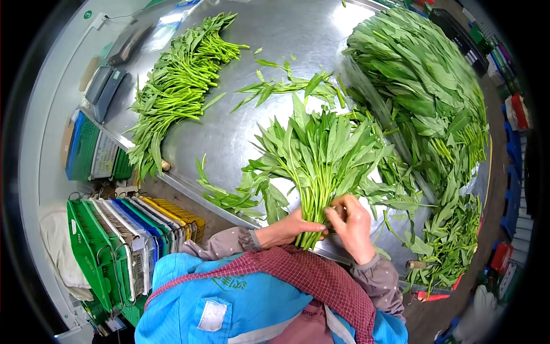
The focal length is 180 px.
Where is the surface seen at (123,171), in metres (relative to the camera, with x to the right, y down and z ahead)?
(-1.531, -0.048, 1.366)

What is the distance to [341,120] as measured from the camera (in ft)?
1.40

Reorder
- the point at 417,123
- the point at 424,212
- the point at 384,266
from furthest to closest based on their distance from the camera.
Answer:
the point at 424,212 > the point at 417,123 > the point at 384,266

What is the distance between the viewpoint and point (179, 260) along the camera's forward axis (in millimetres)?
250

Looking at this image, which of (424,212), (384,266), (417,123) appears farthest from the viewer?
(424,212)

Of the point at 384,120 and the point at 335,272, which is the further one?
the point at 384,120

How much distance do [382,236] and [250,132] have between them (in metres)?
0.48

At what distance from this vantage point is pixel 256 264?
0.764 ft

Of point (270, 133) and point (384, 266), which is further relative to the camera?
point (270, 133)

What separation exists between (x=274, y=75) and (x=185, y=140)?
0.36 m

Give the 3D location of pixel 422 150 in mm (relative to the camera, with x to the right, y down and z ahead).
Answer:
(366, -61, 296)

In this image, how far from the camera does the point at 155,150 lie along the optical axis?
489 millimetres

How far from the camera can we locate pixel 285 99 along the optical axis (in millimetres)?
475

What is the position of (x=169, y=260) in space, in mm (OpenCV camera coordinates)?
(-182, 154, 254)

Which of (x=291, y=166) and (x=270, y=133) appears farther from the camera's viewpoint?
(x=270, y=133)

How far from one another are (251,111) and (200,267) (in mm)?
419

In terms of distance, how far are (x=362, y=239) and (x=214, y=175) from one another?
1.361 feet

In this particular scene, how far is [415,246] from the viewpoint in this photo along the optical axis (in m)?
0.36

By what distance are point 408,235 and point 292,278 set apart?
415 mm

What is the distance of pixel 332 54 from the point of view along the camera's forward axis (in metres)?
0.45

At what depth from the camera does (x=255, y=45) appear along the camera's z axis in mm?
496

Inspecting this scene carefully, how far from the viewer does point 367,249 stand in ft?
0.86

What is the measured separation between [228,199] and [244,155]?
131 millimetres
